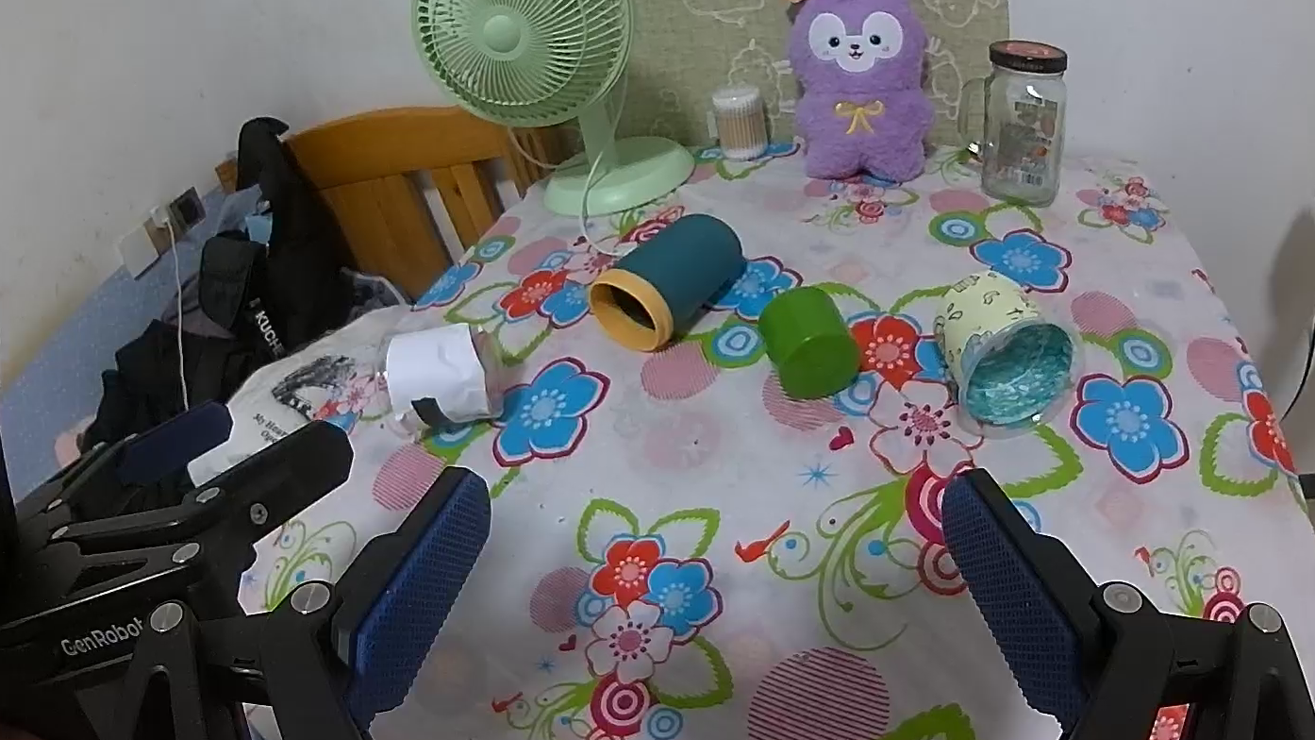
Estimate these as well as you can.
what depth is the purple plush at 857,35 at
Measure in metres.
0.498 metres.
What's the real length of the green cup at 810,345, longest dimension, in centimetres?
6.7 centimetres.
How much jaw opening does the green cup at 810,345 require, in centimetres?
4.6 centimetres.
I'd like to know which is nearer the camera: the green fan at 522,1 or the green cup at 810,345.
The green cup.
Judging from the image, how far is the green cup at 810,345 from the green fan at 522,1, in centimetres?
37.2 centimetres.
